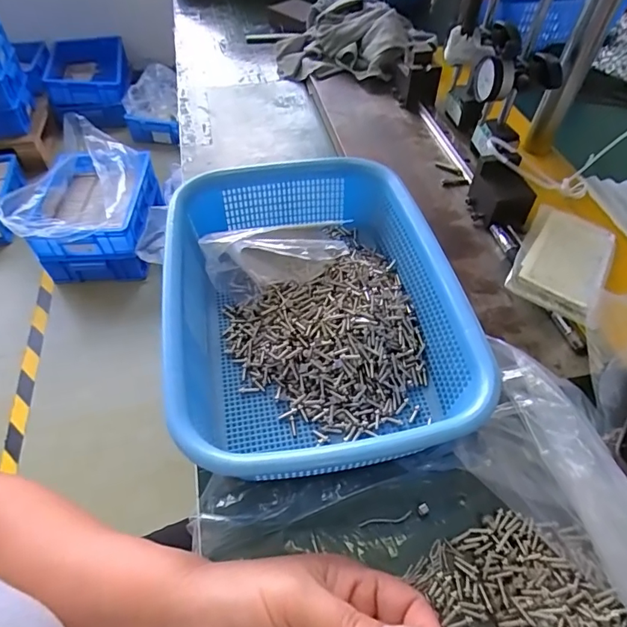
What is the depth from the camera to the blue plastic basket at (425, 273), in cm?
36.9
